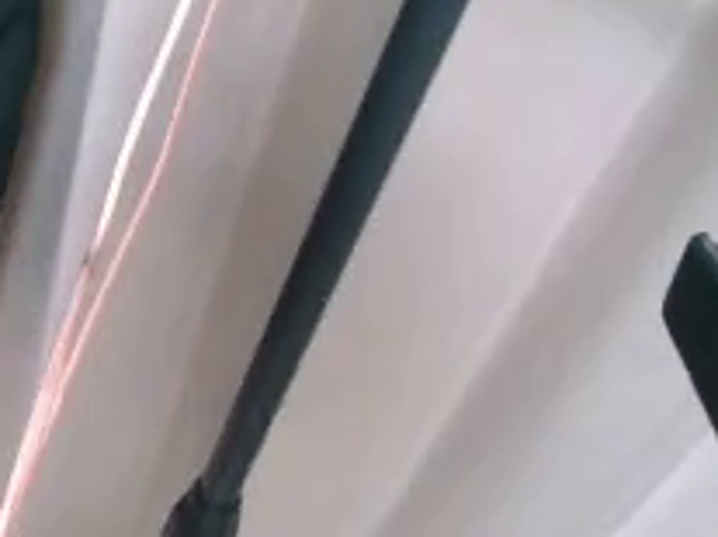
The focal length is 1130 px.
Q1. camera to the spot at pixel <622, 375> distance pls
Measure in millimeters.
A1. 703

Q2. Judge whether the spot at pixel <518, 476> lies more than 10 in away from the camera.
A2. yes

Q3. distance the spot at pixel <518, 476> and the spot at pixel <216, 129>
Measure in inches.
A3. 12.2

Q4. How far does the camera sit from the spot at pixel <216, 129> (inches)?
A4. 26.9

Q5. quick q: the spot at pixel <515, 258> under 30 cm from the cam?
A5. no

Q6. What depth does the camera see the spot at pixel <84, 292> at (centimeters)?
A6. 78.4

